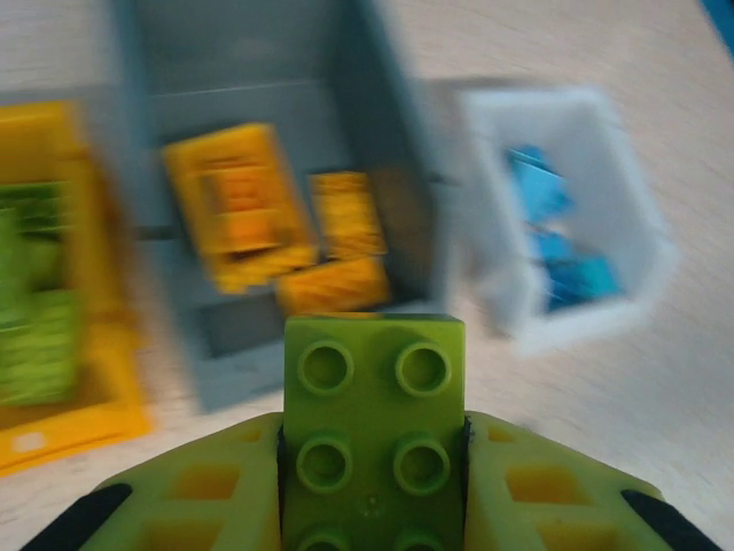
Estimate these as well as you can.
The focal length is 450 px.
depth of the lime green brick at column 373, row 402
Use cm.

7.5 centimeters.

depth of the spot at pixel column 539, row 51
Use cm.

44.6 centimeters.

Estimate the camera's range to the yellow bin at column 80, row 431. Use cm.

22.5 centimeters.

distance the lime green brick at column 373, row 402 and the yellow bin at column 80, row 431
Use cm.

21.8 centimeters.

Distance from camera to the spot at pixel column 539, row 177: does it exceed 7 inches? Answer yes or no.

Yes.

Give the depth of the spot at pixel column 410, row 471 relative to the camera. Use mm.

75 millimeters.

